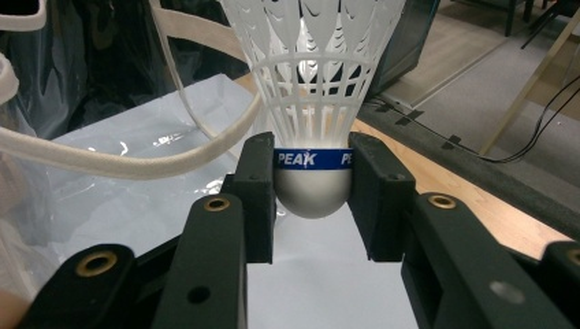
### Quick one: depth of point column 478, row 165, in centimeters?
145.4 centimeters

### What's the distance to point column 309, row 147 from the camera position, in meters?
0.103 meters

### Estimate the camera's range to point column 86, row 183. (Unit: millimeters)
359 millimeters

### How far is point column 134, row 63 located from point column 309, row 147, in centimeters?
32.4 centimeters

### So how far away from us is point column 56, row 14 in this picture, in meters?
0.272 meters

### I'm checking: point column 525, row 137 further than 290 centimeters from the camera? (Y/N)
N

